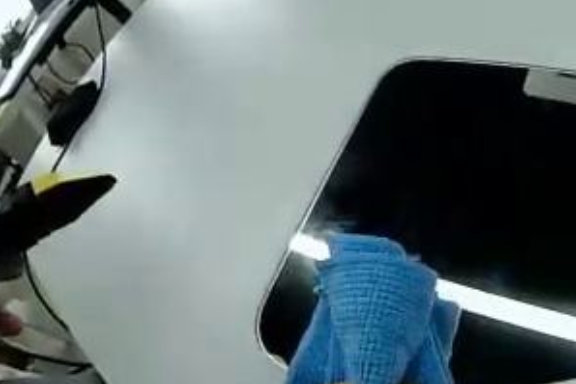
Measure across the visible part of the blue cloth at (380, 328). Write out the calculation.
Physical size ≈ 4.2 cm
Edges: (315, 312), (450, 345)
Size in pixels = √((450 − 315)² + (345 − 312)²) = 139 px
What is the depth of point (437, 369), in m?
0.104
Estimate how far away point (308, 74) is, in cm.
24.3
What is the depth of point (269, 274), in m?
0.181
